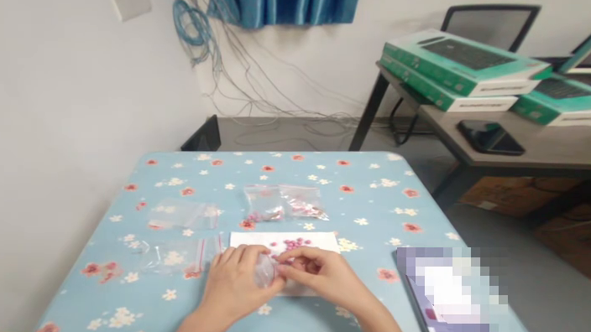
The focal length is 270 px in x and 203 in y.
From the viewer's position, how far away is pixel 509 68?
0.75 m

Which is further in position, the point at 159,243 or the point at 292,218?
the point at 292,218

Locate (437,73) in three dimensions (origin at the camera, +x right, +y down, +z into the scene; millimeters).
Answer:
(359, -315, 835)

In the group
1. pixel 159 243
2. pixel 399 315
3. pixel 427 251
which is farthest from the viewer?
pixel 427 251

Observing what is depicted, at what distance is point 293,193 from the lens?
518mm

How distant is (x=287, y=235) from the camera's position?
1.395 ft

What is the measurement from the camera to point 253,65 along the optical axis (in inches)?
76.02

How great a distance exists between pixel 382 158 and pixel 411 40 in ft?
2.22

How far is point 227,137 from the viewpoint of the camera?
188.8cm

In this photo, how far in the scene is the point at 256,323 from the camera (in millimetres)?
299

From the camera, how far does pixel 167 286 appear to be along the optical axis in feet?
1.06

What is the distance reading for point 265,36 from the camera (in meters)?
1.80

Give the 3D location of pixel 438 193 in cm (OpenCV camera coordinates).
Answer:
(31.5, 8.7, 66.5)

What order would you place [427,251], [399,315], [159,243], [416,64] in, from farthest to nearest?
[416,64] → [427,251] → [159,243] → [399,315]

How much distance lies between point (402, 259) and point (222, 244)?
0.900 ft

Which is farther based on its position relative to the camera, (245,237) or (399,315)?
(245,237)

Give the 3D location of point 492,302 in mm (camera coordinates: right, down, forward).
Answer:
(243, 229, 356)

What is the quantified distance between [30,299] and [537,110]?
1213mm

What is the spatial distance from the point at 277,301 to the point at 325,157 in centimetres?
42.0

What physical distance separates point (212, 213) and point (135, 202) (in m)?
0.16

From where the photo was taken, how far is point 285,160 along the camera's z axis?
61.9cm

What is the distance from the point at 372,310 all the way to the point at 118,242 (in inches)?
14.99
